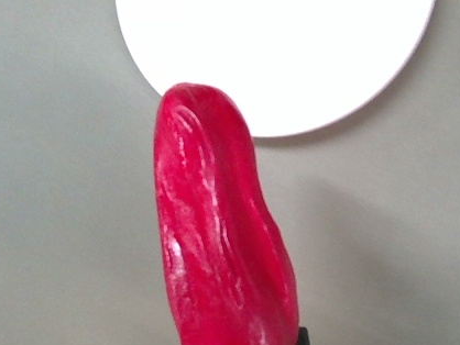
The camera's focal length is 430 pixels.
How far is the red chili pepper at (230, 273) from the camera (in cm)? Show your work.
True size: about 3.5 cm
Endpoints: (167, 283), (291, 265)
Size in the image = sqrt((291 - 167)^2 + (283 - 265)^2) = 125 px
Distance from the camera = focal length * true size / size in the image = 430 * 3.5 / 125 = 12.0 cm
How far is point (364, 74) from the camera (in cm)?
25.5
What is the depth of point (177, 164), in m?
0.11
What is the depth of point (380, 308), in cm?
28.0
